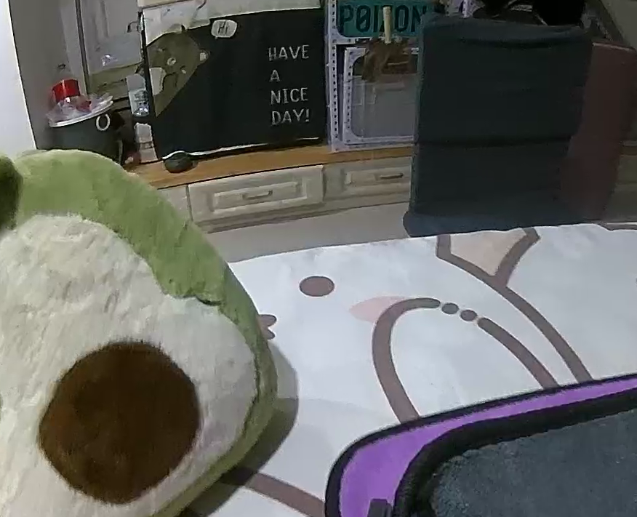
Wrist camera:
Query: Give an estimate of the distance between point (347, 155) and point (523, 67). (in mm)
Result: 1015 millimetres
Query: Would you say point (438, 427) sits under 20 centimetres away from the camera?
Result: no
